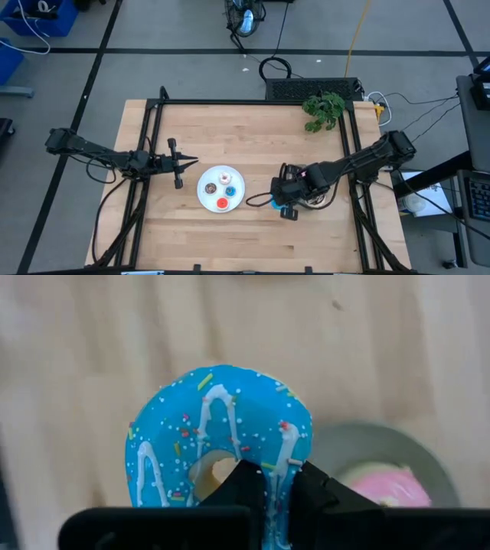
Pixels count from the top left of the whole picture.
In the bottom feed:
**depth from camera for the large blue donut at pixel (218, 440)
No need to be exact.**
The camera is 9 centimeters from the large blue donut at pixel (218, 440).

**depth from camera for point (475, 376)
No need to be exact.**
The camera is 23 centimeters from point (475, 376).

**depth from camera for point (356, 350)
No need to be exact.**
The camera is 23 centimeters from point (356, 350).

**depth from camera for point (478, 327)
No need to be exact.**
The camera is 23 centimeters from point (478, 327).

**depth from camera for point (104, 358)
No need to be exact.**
The camera is 24 centimeters from point (104, 358).

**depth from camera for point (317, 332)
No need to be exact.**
The camera is 23 centimeters from point (317, 332).

